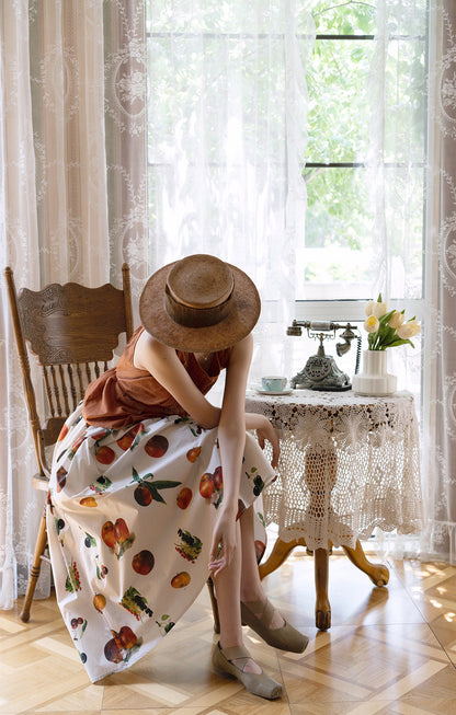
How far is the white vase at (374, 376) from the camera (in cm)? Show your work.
Endpoints: (374, 350), (375, 396)
Real size: about 15.0 cm
Size in the image = sqrt((375 - 374)^2 + (396 - 350)^2) = 46 px
Focal length: about 790 px
Distance = focal length * real size / size in the image = 790 * 15.0 / 46 = 257.6 cm
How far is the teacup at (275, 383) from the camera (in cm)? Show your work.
Endpoints: (261, 383), (286, 385)
Real size: about 8.2 cm
Size in the image = sqrt((286 - 261)^2 + (385 - 383)^2) = 25 px
Distance = focal length * real size / size in the image = 790 * 8.2 / 25 = 259.1 cm
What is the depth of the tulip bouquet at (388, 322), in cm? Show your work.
Endpoints: (363, 325), (420, 325)
Real size: about 18.6 cm
Size in the image = 420 - 363 = 57 px
Distance = focal length * real size / size in the image = 790 * 18.6 / 57 = 257.8 cm
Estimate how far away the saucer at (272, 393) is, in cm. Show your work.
Endpoints: (257, 392), (292, 392)
Real size: about 11.4 cm
Size in the image = 292 - 257 = 35 px
Distance = focal length * real size / size in the image = 790 * 11.4 / 35 = 257.3 cm
